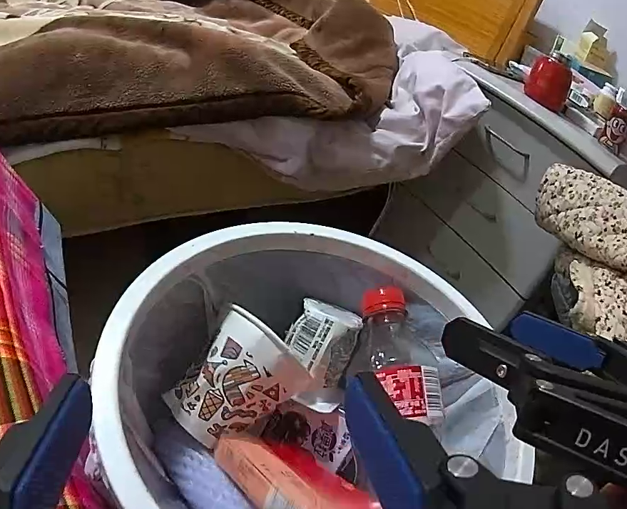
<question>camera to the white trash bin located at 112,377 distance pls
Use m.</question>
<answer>The estimated depth of the white trash bin located at 112,377 from the camera is 0.168 m.</answer>
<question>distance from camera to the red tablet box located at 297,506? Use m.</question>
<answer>From where the picture was taken, the red tablet box located at 297,506 is about 0.181 m away.</answer>
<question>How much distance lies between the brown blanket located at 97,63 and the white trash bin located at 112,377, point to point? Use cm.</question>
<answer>The vector from the brown blanket located at 97,63 to the white trash bin located at 112,377 has a length of 51.0 cm.</answer>
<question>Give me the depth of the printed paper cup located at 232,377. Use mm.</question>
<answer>The printed paper cup located at 232,377 sits 243 mm from the camera.</answer>
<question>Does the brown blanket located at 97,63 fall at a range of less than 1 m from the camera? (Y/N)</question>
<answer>Y</answer>
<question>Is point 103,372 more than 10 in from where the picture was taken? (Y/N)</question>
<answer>N</answer>
